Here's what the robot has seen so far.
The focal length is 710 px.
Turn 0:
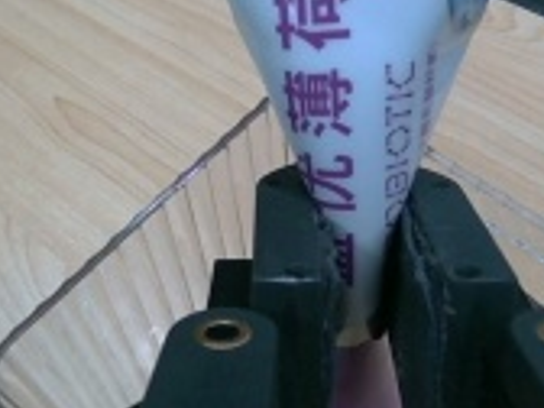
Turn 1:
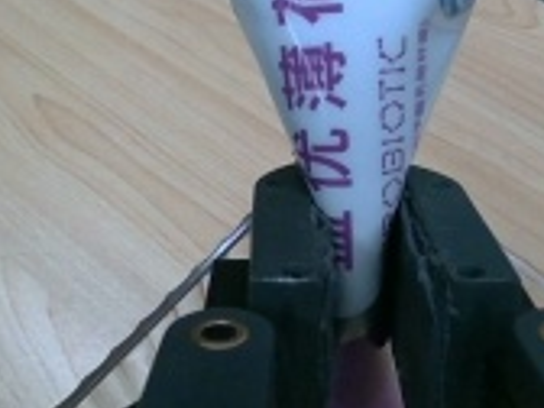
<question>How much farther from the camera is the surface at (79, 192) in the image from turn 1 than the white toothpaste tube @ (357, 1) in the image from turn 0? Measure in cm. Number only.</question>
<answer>18.3</answer>
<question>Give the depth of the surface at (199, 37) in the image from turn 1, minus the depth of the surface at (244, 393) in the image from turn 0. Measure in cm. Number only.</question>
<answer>23.7</answer>
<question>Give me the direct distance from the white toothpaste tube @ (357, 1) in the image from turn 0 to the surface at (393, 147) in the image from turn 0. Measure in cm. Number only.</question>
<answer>1.9</answer>
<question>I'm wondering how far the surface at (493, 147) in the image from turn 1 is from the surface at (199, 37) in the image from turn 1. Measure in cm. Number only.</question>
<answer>13.0</answer>
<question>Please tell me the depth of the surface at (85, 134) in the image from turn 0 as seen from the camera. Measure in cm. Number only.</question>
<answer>29.9</answer>
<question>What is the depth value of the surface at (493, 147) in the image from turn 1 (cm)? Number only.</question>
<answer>27.1</answer>
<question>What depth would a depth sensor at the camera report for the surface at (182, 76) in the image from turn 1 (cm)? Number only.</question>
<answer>28.8</answer>
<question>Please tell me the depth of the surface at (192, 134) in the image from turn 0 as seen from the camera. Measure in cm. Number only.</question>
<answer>29.7</answer>
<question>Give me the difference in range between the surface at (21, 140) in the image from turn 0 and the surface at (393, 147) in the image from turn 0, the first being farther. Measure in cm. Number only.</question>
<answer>21.3</answer>
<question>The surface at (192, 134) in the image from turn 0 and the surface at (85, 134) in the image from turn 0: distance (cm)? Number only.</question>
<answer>4.5</answer>
